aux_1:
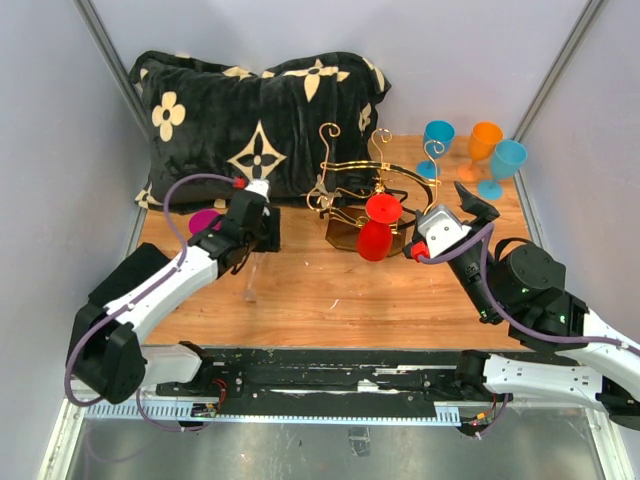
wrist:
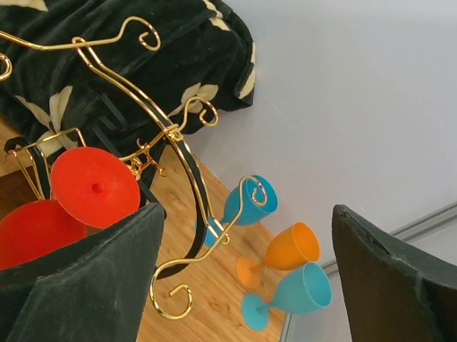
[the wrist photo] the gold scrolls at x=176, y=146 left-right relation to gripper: left
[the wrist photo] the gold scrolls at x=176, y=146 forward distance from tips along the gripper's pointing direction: 167 mm
